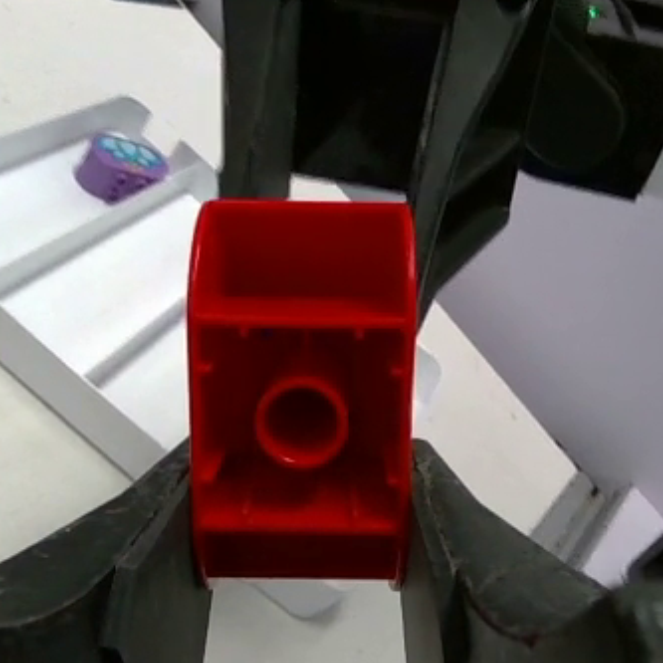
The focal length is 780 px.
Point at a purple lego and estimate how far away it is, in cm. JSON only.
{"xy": [116, 170], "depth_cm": 57.6}
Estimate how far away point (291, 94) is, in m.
0.191
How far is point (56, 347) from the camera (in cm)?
48.2
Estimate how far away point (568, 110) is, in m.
0.257
